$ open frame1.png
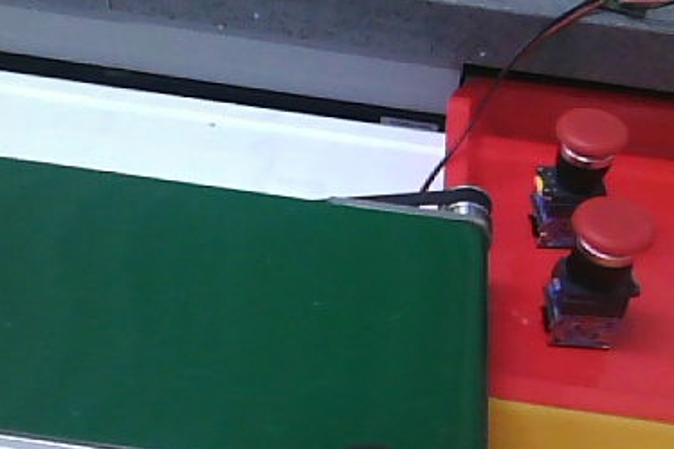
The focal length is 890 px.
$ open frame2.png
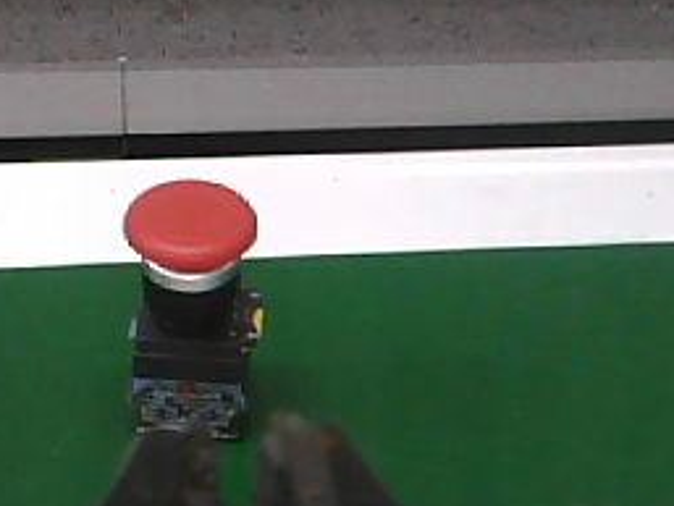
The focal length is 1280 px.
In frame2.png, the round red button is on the left.
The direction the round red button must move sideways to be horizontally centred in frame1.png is left.
